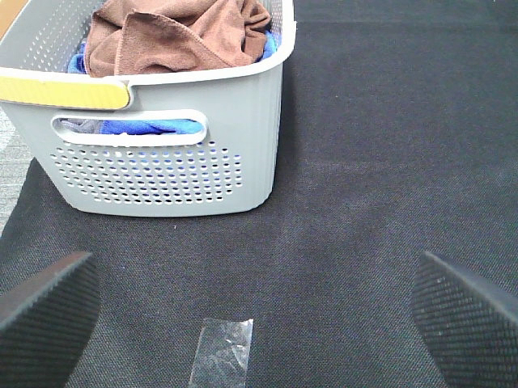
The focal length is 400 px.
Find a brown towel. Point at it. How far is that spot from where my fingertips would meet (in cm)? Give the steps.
Where the fingertips would meet: at (257, 281), depth: about 12.1 cm
Brown towel: at (174, 35), depth: about 44.8 cm
Forward = object depth - fingertip depth = 44.8 - 12.1 = 32.7 cm
Right of the fingertips: about -9.3 cm
Down from the fingertips: about -19.0 cm
Straight-line distance = sqrt(forward^2 + right^2 + down^2) = sqrt(32.7^2 + (-9.3)^2 + (-19.0)^2) = 38.9 cm
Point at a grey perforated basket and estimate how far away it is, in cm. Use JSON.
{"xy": [163, 169], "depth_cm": 35.7}
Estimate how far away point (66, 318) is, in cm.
10.1
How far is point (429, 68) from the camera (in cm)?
58.8
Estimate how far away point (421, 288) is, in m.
0.117
